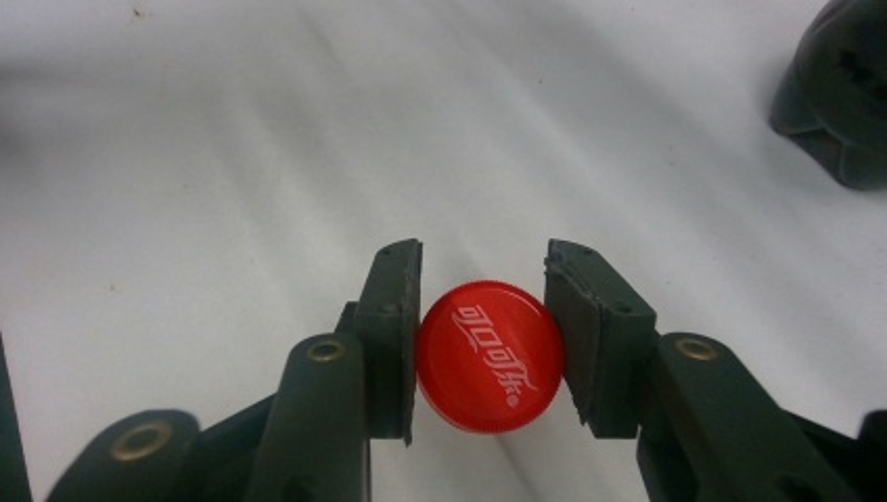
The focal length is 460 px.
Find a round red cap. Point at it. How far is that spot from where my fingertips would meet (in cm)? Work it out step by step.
Where the fingertips would meet: at (478, 277), depth ~ 11.2 cm
Round red cap: at (488, 354), depth ~ 8.7 cm
Forward = object depth - fingertip depth = 8.7 - 11.2 = -2.5 cm
Right of the fingertips ~ 0.0 cm
Down from the fingertips ~ 1.3 cm
Straight-line distance = sqrt(forward**2 + right**2 + down**2) = sqrt((-2.5)**2 + 0.0**2 + 1.3**2) = 2.8 cm
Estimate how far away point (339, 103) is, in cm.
17.1
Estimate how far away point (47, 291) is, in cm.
15.5
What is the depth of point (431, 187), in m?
0.15
